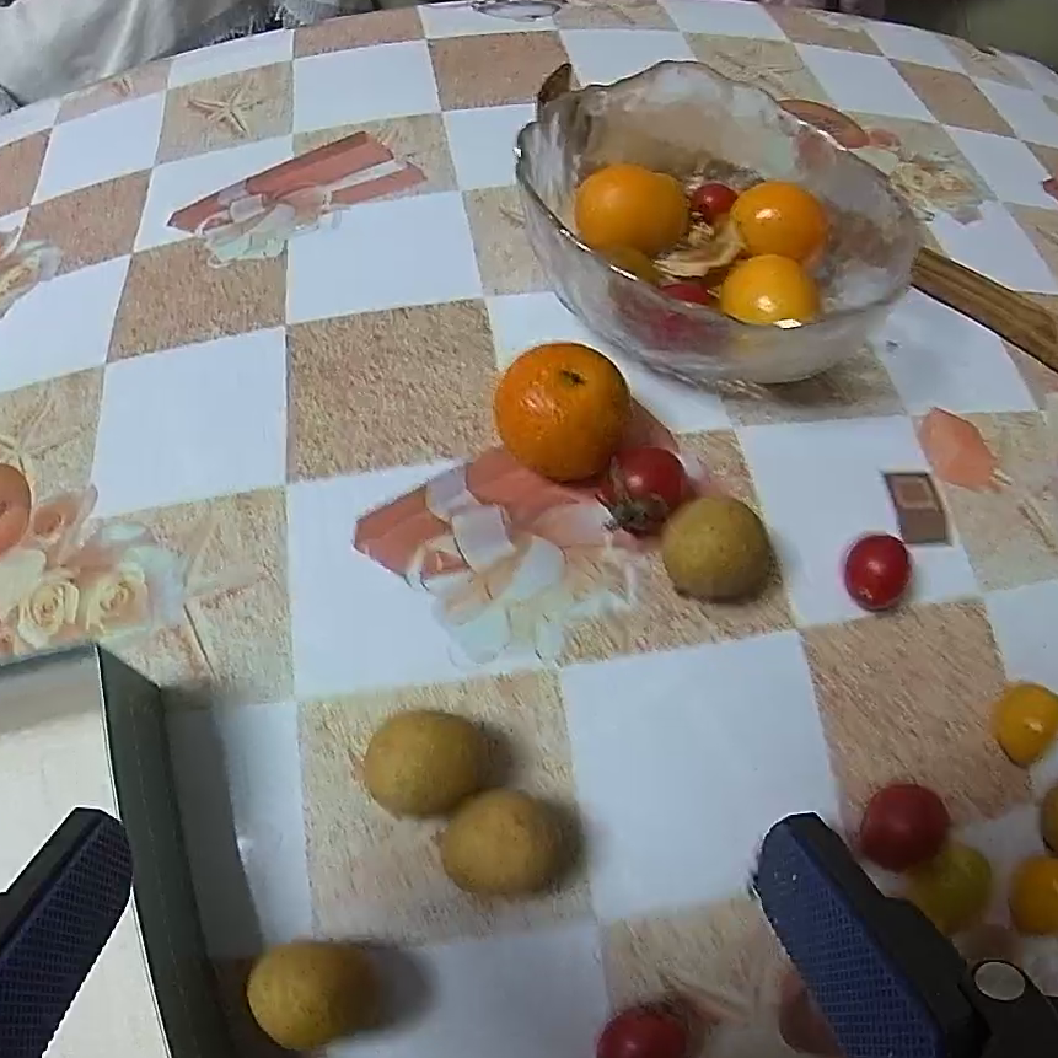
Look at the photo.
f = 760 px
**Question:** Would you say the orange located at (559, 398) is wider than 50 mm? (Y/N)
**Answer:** N

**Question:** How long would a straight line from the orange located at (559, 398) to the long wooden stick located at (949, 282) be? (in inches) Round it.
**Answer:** 7 in

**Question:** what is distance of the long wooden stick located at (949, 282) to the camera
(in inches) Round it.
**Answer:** 9 in

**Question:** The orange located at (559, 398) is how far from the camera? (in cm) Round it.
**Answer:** 18 cm

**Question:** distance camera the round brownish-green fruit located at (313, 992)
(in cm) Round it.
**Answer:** 14 cm

